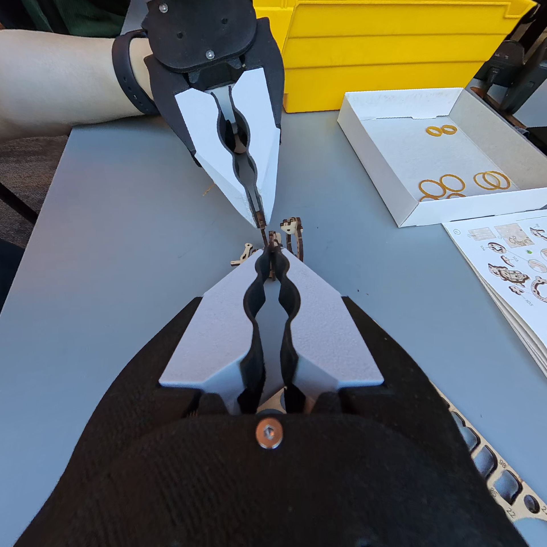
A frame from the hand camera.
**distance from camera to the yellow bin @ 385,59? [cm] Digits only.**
27.3

